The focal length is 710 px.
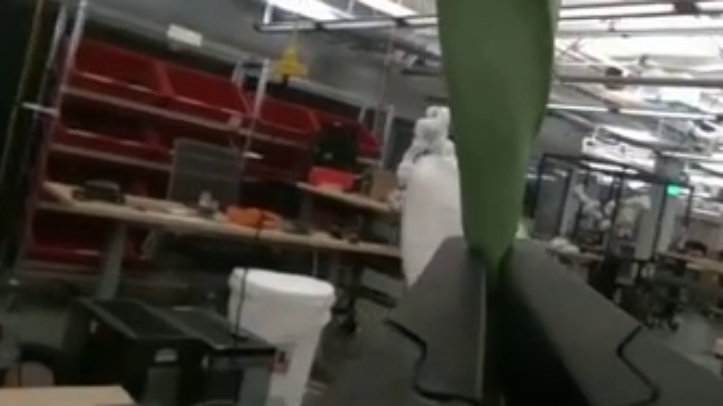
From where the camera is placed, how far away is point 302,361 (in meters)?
3.041

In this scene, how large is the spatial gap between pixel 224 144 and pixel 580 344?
175.83 inches

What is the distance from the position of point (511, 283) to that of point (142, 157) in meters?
4.165

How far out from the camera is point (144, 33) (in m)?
4.237

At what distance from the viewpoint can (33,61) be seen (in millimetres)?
4096

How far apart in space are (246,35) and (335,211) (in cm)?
164.1

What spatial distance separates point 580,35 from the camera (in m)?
4.915

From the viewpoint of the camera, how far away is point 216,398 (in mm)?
2308

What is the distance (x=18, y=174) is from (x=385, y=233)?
2.056m

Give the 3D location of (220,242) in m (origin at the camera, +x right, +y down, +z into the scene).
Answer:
(-0.724, 0.197, 3.761)

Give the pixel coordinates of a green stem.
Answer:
[487, 14]

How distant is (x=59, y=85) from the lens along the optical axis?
389.7 centimetres

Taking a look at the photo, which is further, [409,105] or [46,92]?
[409,105]

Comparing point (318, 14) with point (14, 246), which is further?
point (318, 14)

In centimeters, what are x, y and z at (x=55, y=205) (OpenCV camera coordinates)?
(-133.8, 0.3, 322.3)

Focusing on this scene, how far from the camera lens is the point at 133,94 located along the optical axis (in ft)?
13.576

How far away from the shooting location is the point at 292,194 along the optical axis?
449.4 cm

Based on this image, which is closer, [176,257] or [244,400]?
[244,400]
